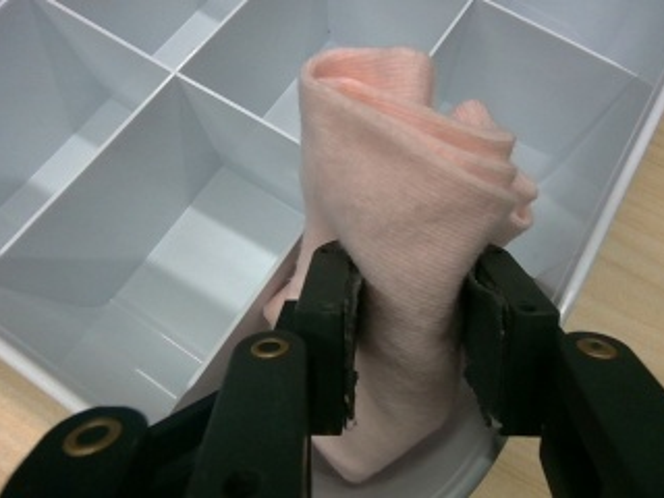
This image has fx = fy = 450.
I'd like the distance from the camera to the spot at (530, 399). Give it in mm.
72
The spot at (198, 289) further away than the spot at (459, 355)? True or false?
True
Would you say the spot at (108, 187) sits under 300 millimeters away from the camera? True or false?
True
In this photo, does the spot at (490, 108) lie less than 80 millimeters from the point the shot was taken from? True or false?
False
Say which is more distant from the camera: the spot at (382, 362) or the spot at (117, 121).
spot at (117, 121)
